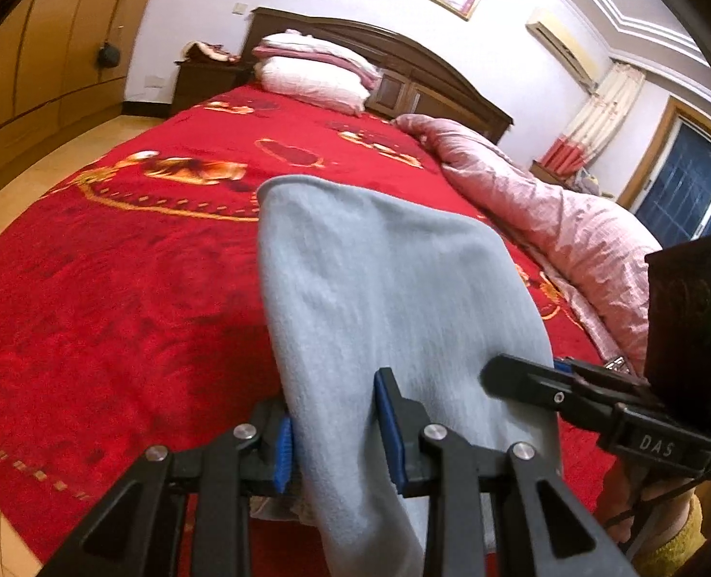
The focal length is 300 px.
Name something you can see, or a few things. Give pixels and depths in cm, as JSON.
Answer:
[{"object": "red flowered bedspread", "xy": [107, 284], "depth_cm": 17.1}, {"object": "pink quilt", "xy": [556, 226], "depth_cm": 61.2}]

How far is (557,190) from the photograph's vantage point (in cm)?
62.5

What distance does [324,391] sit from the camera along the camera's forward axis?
0.304ft

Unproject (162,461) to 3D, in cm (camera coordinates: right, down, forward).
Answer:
(-5.0, 4.5, 5.5)

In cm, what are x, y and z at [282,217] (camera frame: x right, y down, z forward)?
(-3.2, -3.2, 12.7)

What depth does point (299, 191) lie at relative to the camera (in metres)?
0.134

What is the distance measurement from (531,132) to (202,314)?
2.853m

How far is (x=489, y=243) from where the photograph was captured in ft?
0.513

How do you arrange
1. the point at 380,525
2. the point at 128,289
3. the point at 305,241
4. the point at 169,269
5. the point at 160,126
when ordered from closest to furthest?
the point at 380,525, the point at 305,241, the point at 128,289, the point at 169,269, the point at 160,126

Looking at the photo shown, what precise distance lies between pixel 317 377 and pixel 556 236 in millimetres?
757

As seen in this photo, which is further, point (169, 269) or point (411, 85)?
point (411, 85)

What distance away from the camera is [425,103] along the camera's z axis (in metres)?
1.762

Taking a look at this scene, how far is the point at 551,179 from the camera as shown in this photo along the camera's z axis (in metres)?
2.055

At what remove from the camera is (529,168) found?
2.265 m

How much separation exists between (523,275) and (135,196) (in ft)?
2.192

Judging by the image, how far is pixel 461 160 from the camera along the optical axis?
92.2 cm

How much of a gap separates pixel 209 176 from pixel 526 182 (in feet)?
2.531

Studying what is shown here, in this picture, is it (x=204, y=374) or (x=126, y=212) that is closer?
(x=204, y=374)
